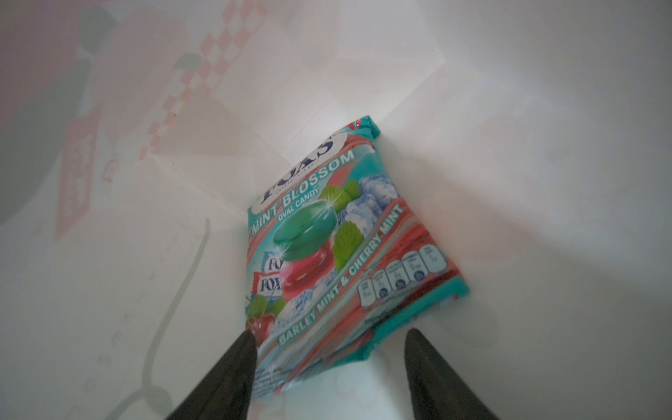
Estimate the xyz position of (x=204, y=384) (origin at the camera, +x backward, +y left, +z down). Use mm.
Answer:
(-66, 36, 47)

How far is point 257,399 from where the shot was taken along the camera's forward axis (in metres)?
0.125

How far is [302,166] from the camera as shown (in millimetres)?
149

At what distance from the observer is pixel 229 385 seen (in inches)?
2.77

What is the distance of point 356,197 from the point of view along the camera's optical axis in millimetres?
118

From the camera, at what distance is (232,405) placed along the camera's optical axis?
75 mm

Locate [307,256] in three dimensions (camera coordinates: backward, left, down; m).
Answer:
(-0.123, 0.013, 0.023)

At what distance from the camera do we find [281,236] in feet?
0.457

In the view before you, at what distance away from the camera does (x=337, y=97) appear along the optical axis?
0.156 meters

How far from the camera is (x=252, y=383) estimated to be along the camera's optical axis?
3.50 inches

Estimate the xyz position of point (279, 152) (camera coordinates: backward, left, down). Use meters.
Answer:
(-0.179, 0.039, -0.040)

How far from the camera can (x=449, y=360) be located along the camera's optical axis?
94 millimetres
